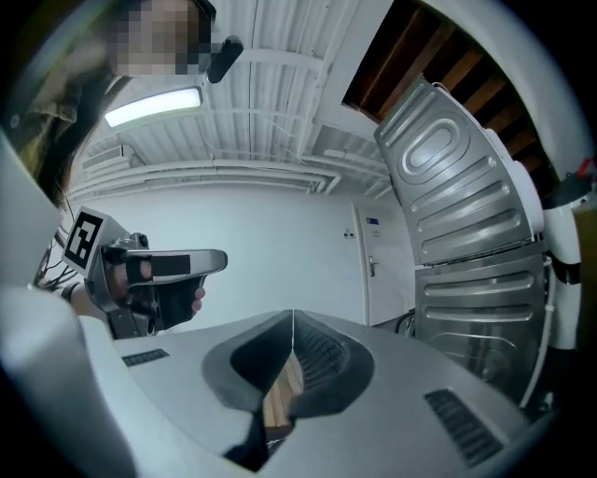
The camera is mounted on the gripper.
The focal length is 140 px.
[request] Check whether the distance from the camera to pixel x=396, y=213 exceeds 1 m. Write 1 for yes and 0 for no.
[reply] 1
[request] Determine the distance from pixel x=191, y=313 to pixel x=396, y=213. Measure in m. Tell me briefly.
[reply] Around 3.16 m, point to point.
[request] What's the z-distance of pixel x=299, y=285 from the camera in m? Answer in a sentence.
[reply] The camera is 1.76 m from pixel x=299, y=285.
